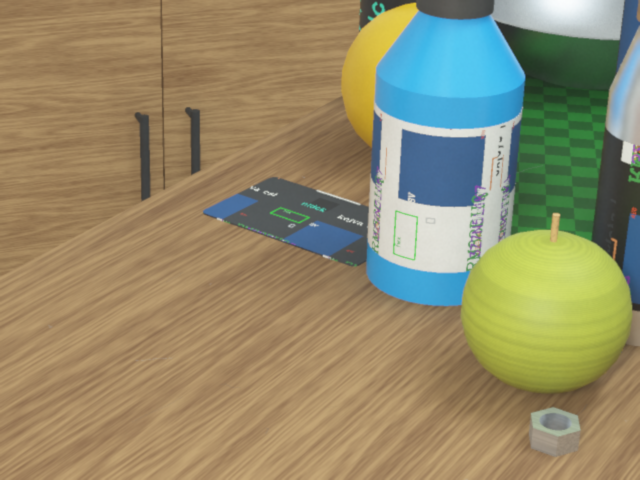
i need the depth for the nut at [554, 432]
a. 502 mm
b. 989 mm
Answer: a. 502 mm
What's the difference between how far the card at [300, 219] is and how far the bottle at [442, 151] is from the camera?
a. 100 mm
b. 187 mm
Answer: a. 100 mm
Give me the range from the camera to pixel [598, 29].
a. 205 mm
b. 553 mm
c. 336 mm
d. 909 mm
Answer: d. 909 mm
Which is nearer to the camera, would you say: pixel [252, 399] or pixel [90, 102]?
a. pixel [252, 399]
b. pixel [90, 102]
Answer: a. pixel [252, 399]
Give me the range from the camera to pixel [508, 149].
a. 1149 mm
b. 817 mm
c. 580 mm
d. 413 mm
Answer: c. 580 mm
